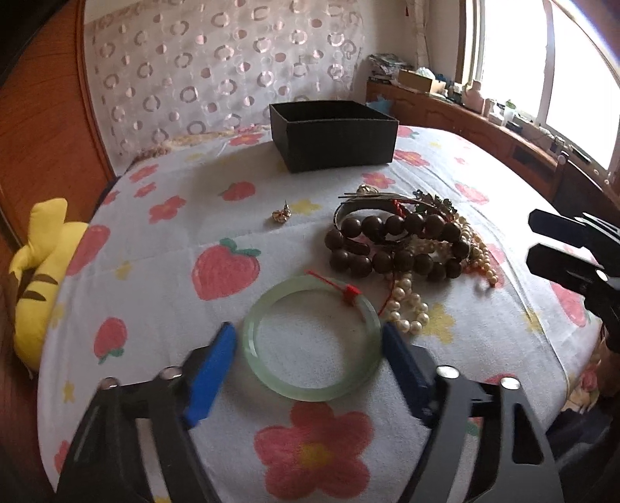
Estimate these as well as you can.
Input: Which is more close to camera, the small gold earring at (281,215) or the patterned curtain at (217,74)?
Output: the small gold earring
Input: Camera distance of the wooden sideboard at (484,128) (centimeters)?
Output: roughly 92.9 cm
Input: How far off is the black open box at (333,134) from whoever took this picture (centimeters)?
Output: roughly 21.4 cm
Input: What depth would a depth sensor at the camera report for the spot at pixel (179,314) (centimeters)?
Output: roughly 12.9 cm
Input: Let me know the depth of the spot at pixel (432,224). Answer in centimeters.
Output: roughly 13.7 cm
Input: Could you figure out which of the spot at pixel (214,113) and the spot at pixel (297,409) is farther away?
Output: the spot at pixel (214,113)
